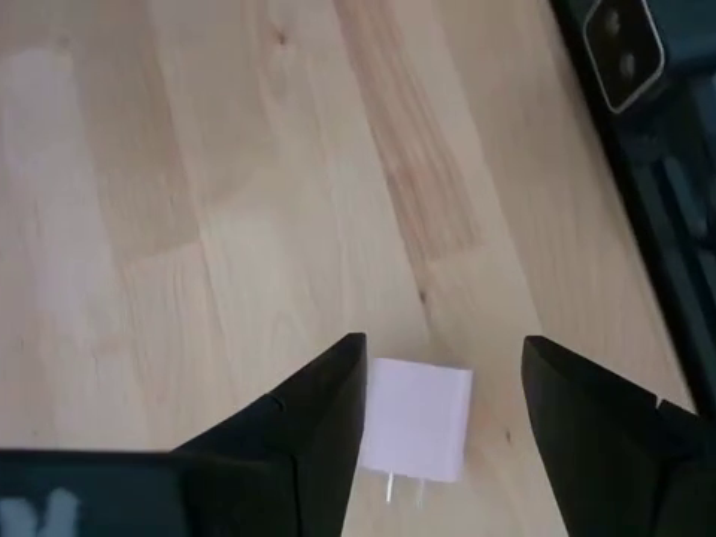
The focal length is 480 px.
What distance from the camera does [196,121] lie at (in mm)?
246

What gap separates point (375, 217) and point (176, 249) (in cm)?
9.8

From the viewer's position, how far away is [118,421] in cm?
23.5

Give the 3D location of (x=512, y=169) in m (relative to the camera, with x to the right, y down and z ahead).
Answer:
(0.070, -0.045, 0.215)

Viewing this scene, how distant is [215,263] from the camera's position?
23.5 cm

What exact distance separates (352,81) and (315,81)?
0.02m

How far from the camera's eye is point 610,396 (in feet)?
0.23

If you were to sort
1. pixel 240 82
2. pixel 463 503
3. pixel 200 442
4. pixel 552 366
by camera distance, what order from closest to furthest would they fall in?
pixel 200 442, pixel 552 366, pixel 463 503, pixel 240 82

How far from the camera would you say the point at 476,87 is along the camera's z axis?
0.22m

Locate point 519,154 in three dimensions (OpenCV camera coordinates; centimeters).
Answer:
(7.3, -5.2, 21.5)

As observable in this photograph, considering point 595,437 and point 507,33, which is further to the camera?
point 507,33

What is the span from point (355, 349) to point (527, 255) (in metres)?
0.14

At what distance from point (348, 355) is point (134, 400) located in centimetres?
18.3

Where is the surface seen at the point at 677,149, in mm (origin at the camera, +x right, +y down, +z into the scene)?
(122, -45, 177)

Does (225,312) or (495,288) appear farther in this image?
(225,312)

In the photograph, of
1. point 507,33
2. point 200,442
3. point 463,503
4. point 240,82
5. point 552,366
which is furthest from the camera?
point 240,82

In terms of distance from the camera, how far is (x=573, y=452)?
78 mm

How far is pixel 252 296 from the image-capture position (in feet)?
0.76

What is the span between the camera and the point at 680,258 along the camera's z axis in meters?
0.19

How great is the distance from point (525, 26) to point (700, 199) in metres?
0.11

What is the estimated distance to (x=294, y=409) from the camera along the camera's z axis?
0.07 meters

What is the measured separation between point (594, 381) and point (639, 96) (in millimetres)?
144

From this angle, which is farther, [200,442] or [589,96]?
[589,96]
